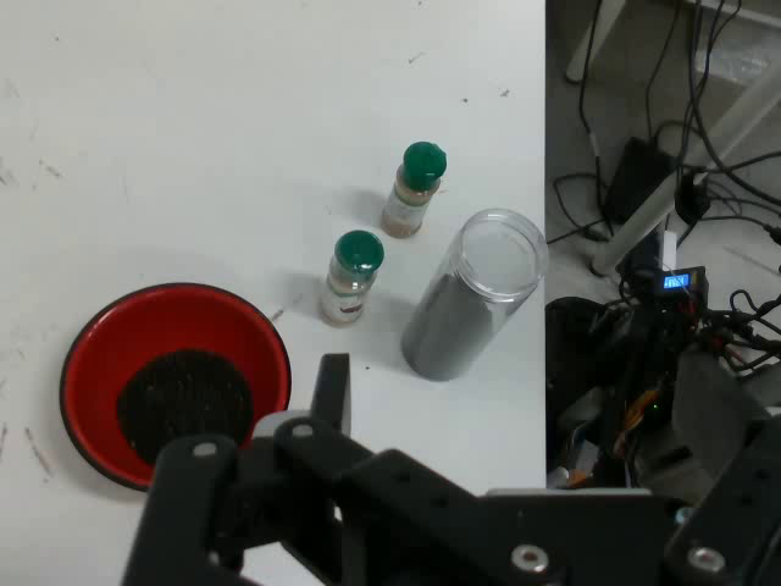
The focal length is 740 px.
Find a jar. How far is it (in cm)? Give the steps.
Pixel: (359, 253)
Edge pixels: (328, 271), (371, 285)
Size in the image = √((371 − 328)² + (285 − 271)²) = 45 px
True size ≈ 3.5 cm
Depth = focal length × true size ÷ size in the image = 740 × 3.5 ÷ 45 = 57.6 cm
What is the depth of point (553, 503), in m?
0.116
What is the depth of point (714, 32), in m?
1.528
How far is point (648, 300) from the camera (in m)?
1.015
